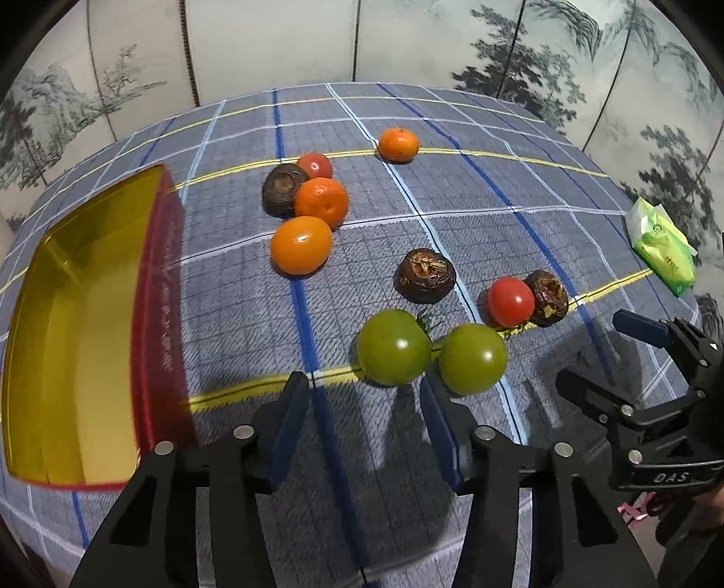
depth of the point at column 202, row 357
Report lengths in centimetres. 14 centimetres
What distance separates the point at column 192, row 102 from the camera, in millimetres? 562 millimetres
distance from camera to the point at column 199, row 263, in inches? 7 inches
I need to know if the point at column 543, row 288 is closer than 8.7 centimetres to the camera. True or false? False
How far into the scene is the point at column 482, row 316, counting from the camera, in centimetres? 17 centimetres
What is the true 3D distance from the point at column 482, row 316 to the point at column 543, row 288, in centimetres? 5 centimetres
